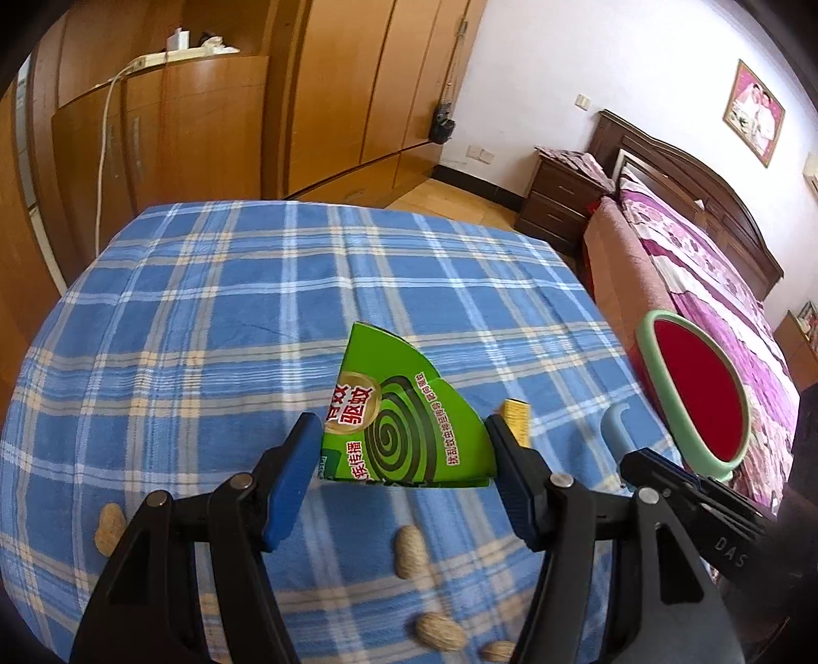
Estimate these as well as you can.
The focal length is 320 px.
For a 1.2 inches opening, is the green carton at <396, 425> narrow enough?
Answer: No.
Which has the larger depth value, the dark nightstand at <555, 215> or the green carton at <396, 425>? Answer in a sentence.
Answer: The dark nightstand is more distant.
